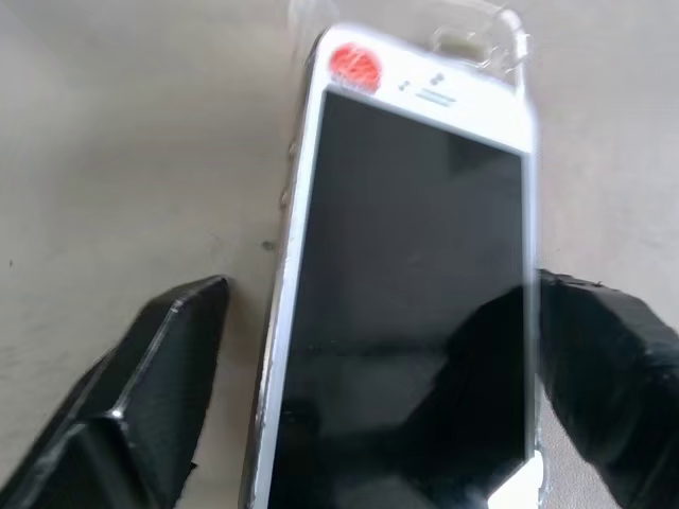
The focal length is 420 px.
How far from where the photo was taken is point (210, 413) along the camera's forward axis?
0.293 feet

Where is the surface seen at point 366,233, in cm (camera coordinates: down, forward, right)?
(-0.4, 9.1, 0.7)

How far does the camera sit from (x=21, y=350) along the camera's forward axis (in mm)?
88

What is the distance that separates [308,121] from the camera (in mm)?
94

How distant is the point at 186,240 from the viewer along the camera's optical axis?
0.326ft

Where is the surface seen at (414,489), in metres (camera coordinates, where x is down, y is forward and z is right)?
(0.046, 0.080, 0.016)

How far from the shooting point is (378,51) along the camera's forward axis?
0.10 m

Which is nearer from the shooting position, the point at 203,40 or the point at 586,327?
the point at 586,327

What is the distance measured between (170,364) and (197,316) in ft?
0.05

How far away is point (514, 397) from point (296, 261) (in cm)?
5.6

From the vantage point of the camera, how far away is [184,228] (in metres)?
0.10

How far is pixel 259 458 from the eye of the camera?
0.07 meters

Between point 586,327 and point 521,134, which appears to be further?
point 521,134

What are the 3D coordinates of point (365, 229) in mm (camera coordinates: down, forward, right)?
(-5, 91, 7)

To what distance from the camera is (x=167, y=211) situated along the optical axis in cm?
10.1

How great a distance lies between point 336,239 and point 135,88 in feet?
0.23

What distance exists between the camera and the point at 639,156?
0.13m

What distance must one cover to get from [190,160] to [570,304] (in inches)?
3.63

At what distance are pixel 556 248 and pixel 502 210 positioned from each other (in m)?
0.03

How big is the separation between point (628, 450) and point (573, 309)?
27 mm

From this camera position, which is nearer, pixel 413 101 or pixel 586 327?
pixel 586 327
